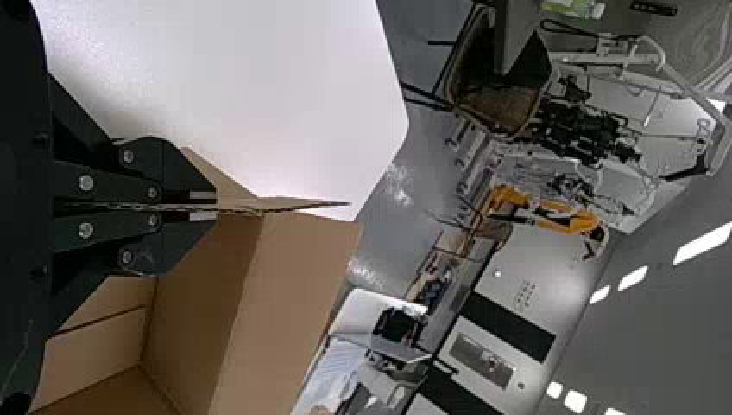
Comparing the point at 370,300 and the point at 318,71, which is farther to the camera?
the point at 370,300

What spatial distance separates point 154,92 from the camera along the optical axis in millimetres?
286

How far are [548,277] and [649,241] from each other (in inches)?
107.84

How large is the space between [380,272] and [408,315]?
191.6 centimetres

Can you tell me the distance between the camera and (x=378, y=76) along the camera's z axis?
0.507m

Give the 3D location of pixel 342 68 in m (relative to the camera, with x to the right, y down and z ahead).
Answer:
(-0.028, -0.163, 0.443)

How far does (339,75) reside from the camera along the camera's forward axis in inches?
17.49

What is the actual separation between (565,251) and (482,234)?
18.147 feet

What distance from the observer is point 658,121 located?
5.004 m

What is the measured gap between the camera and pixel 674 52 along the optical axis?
3.554m

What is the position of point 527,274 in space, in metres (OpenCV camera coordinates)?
(3.829, 1.618, 8.864)

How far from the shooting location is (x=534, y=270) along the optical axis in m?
8.831

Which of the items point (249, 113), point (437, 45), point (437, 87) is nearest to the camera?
point (249, 113)

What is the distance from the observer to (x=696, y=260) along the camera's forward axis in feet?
14.416

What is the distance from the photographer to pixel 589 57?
2.834 meters

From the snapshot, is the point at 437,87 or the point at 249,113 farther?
the point at 437,87

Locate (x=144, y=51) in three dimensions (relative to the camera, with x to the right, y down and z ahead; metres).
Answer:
(-0.161, -0.112, 0.268)

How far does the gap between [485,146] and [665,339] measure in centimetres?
295.9

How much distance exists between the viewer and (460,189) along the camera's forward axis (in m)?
4.391

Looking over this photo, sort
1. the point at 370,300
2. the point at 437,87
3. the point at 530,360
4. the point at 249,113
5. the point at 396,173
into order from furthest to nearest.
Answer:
the point at 530,360 > the point at 396,173 > the point at 437,87 > the point at 370,300 > the point at 249,113

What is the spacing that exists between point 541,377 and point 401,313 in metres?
8.424

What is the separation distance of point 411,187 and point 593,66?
1752 mm

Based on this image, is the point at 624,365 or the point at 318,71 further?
the point at 624,365
